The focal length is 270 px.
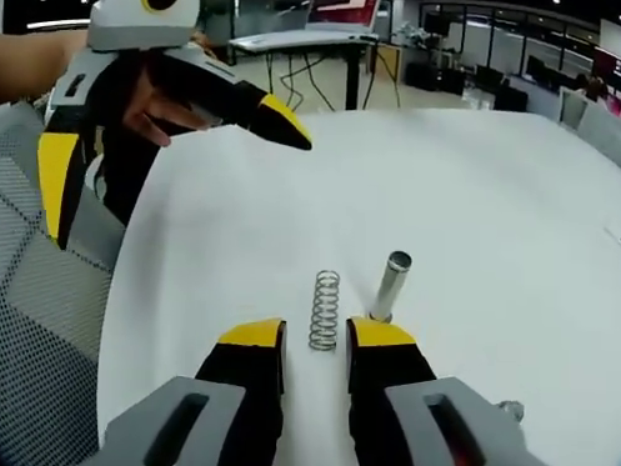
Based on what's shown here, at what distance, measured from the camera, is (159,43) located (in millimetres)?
124

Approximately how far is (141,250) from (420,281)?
8.91 inches

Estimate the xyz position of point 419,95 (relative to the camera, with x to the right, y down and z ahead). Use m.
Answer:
(1.842, -2.253, 3.732)

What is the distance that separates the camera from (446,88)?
3951mm

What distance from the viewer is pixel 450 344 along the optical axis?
0.137m

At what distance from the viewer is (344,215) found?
23.2 centimetres

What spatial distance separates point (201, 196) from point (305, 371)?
0.663 ft

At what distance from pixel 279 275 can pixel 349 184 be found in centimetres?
13.4

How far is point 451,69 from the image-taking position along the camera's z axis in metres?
3.753

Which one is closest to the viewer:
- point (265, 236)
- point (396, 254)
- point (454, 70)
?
point (396, 254)

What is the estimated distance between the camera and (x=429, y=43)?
3.618 meters

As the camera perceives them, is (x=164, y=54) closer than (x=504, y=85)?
Yes

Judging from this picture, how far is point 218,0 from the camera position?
3539 mm

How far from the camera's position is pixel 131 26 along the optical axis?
96 mm

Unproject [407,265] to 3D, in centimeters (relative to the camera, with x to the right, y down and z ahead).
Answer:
(4.4, 1.5, 11.5)

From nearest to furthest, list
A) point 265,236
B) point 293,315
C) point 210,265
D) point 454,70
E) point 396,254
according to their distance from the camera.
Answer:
point 396,254 < point 293,315 < point 210,265 < point 265,236 < point 454,70

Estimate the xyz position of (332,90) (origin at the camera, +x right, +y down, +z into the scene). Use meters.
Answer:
(0.305, -1.865, 3.122)

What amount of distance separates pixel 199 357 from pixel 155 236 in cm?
12.8

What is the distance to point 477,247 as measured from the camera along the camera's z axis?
0.197 meters

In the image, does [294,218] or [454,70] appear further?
[454,70]

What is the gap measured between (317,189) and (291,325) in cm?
15.1

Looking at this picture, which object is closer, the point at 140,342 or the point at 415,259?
the point at 140,342

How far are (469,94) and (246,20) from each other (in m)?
4.624
